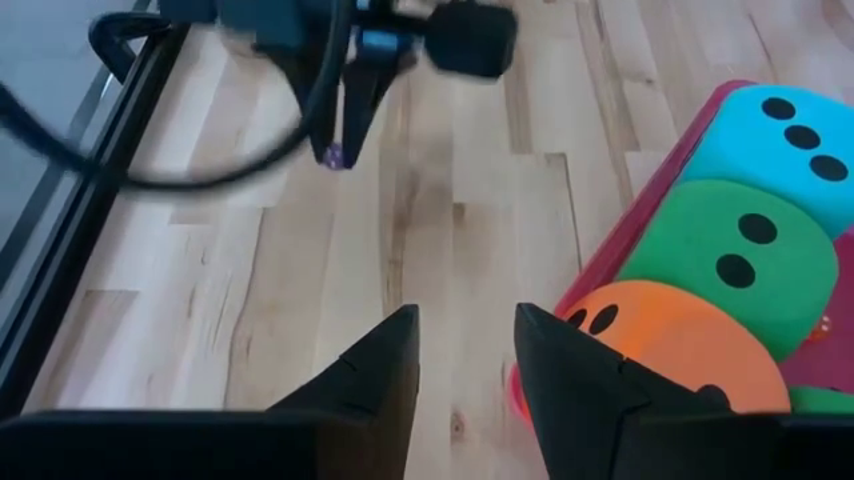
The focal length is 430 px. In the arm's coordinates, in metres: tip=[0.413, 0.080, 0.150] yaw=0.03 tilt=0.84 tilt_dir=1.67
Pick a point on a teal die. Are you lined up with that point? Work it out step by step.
Teal die: at (775, 147)
Going straight down, the gripper lands at: (471, 407)
Error right in the picture ≈ 0.163 m
Error up in the picture ≈ 0.113 m
Picture right, in the arm's axes = (cos(yaw), sin(yaw)) = (cos(0.03), sin(0.03)) = (1.000, 0.030)
Picture up, in the arm's axes = (-sin(yaw), cos(yaw)) = (-0.030, 1.000)
Move = error right * picture right + error up * picture up = 0.163 * (1.000, 0.030) + 0.113 * (-0.030, 1.000) = (0.160, 0.118) m
Target = tip + move = (0.413, 0.080) + (0.160, 0.118) = (0.573, 0.198) m
Length of the move = sqrt(0.160^2 + 0.118^2) = 0.199 m
Lined up (within 0.02 m)? 0.199 >= 0.02, so no
